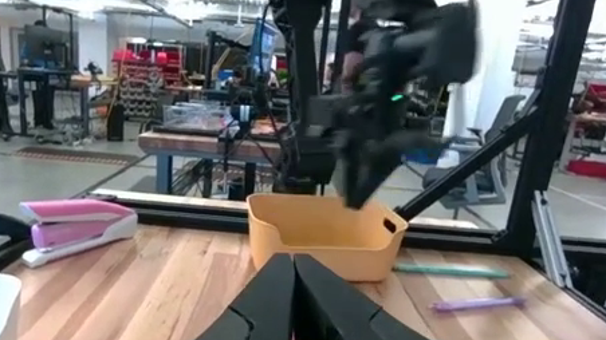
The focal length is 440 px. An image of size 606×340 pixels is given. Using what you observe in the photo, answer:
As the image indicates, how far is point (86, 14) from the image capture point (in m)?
4.77

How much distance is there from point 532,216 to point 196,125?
156.9cm

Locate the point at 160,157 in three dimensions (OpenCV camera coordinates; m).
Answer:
(-0.590, -0.053, 1.749)

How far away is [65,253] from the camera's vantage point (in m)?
0.53

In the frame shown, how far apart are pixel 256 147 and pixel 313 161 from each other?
1.10 metres

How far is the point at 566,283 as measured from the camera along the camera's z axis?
636mm

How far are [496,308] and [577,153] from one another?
557.6cm

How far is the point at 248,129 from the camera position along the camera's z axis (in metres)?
1.76

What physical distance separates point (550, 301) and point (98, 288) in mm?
568

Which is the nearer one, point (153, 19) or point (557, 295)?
point (557, 295)

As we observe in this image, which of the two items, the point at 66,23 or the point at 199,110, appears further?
the point at 66,23

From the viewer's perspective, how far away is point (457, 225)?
82.2 cm

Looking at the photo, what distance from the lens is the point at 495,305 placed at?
0.55m

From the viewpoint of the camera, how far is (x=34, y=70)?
4.71 metres

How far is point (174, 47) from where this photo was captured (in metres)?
4.81

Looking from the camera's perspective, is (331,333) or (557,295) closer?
(331,333)

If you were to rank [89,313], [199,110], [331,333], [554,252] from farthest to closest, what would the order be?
[199,110] → [554,252] → [89,313] → [331,333]

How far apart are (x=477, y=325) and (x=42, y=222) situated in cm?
53.0

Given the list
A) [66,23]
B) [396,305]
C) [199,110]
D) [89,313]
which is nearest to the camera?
[89,313]

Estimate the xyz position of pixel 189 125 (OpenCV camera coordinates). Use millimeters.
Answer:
(-527, -207, 1987)

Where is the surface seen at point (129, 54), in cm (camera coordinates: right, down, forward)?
(-194.9, -130.0, 477.9)

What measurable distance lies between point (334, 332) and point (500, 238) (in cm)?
74.4

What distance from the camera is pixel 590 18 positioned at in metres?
0.66
